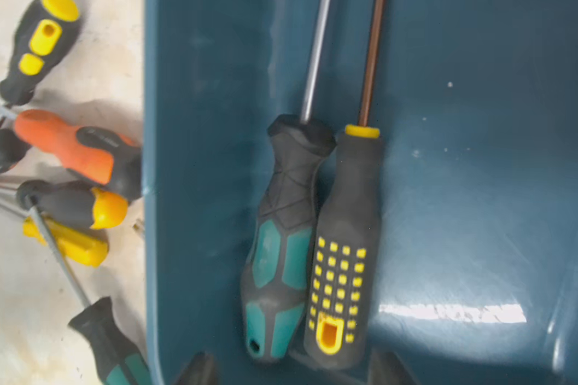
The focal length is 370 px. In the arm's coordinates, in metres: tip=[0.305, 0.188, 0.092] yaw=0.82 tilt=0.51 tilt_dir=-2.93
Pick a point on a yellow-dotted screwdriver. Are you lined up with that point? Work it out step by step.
Yellow-dotted screwdriver: pixel (340, 254)
Spot straight below the gripper: (354, 265)
Gap right in the image ≈ -0.005 m
Gap up in the image ≈ 0.004 m
Image right, in the arm's axes = (cos(yaw), sin(yaw)) = (cos(0.82), sin(0.82)) = (0.682, 0.731)
Image up, in the arm's axes = (-sin(yaw), cos(yaw)) = (-0.731, 0.682)
Move = gap right · image right + gap up · image up = -0.005 · (0.682, 0.731) + 0.004 · (-0.731, 0.682) = (-0.006, -0.001) m
Goal = tip + move = (0.305, 0.188) + (-0.006, -0.001) = (0.299, 0.187) m
Distance to move = √((-0.006)² + (-0.001)²) = 0.006 m
Lined up (within 0.02 m)? 0.006 < 0.02, so yes
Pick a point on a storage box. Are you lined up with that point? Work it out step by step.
Storage box: pixel (517, 142)
Spot straight below the gripper: (354, 265)
Gap right in the image ≈ 0.052 m
Gap up in the image ≈ 0.045 m
Image right, in the arm's axes = (cos(yaw), sin(yaw)) = (cos(0.82), sin(0.82)) = (0.682, 0.731)
Image up, in the arm's axes = (-sin(yaw), cos(yaw)) = (-0.731, 0.682)
Move = gap right · image right + gap up · image up = 0.052 · (0.682, 0.731) + 0.045 · (-0.731, 0.682) = (0.003, 0.069) m
Goal = tip + move = (0.305, 0.188) + (0.003, 0.069) = (0.308, 0.257) m
Distance to move = √(0.003² + 0.069²) = 0.069 m
Lined up (within 0.02 m)? 0.069 ≥ 0.02, so no
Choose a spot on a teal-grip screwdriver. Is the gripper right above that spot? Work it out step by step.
Teal-grip screwdriver: pixel (281, 254)
Spot straight below the gripper: (354, 265)
Gap right in the image ≈ -0.029 m
Gap up in the image ≈ 0.000 m
Image right, in the arm's axes = (cos(yaw), sin(yaw)) = (cos(0.82), sin(0.82)) = (0.682, 0.731)
Image up, in the arm's axes = (-sin(yaw), cos(yaw)) = (-0.731, 0.682)
Move = gap right · image right + gap up · image up = -0.029 · (0.682, 0.731) + 0.000 · (-0.731, 0.682) = (-0.020, -0.021) m
Goal = tip + move = (0.305, 0.188) + (-0.020, -0.021) = (0.285, 0.167) m
Distance to move = √((-0.020)² + (-0.021)²) = 0.029 m
Lined up (within 0.02 m)? 0.029 ≥ 0.02, so no
